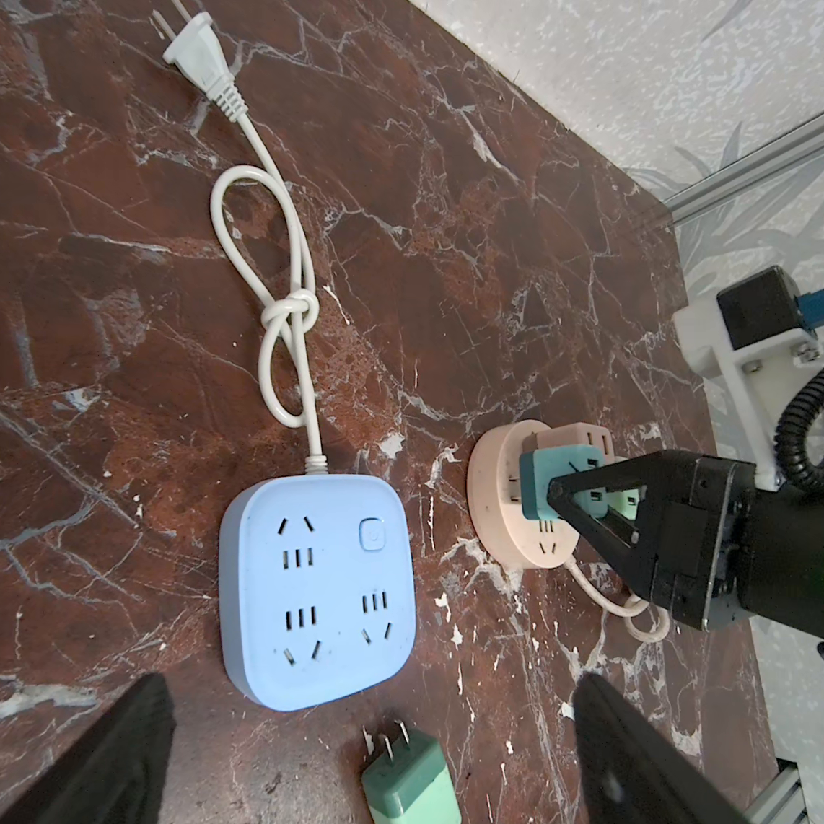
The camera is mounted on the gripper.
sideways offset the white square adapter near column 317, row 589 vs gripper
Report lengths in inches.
It comes to 1.1 inches to the left.
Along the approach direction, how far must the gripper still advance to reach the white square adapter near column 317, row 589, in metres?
0.113 metres ahead.
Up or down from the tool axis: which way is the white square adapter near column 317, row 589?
Move the gripper down.
